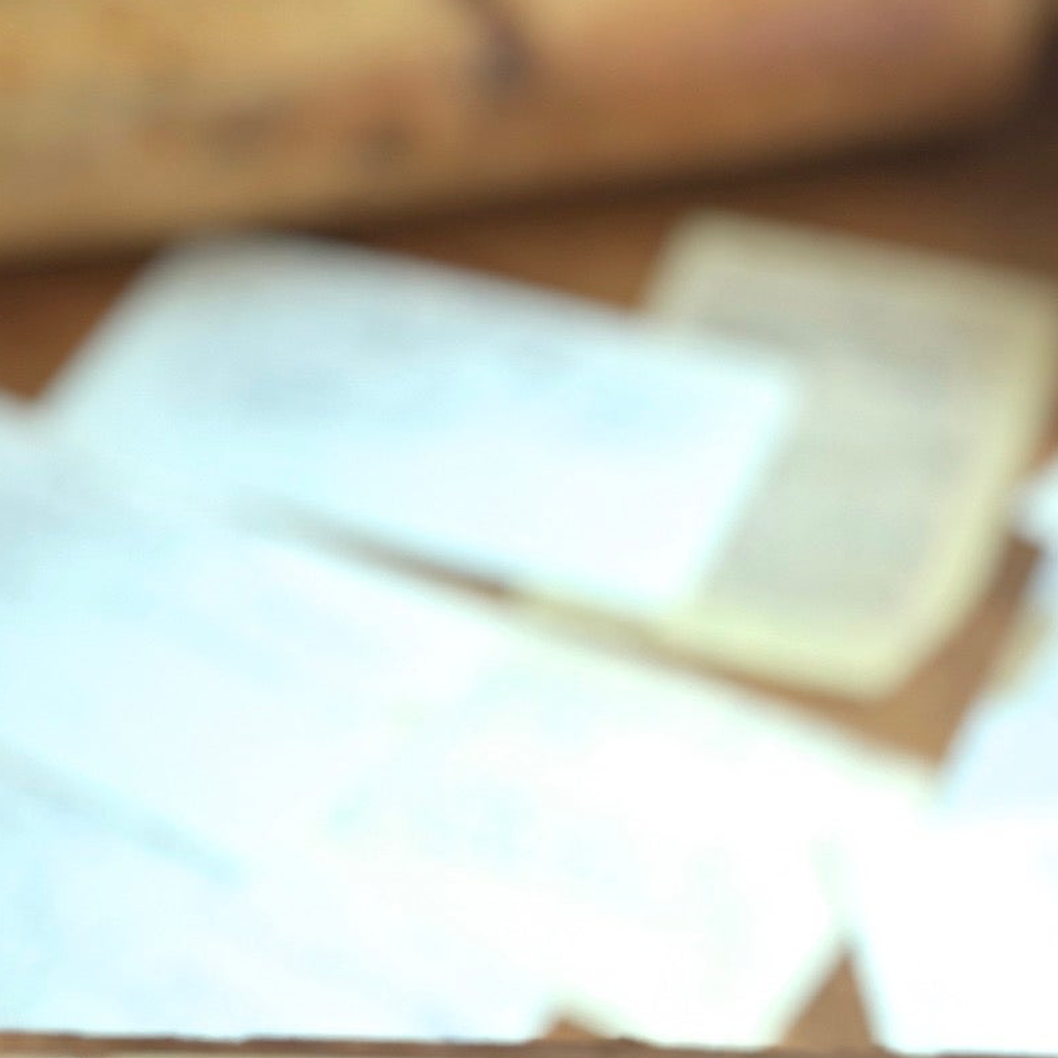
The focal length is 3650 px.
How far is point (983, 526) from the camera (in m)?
0.588
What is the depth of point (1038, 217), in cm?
65.2
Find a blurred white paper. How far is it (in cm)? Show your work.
Position in the image: (430, 413)
Opposite edges: (82, 348), (760, 471)
Size in the image = √((760 − 82)² + (471 − 348)²) = 689 px
Actual size ≈ 11.6 cm
Depth = focal length × actual size ÷ size in the image = 3650 × 11.6 ÷ 689 = 61.5 cm
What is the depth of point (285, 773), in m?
0.548
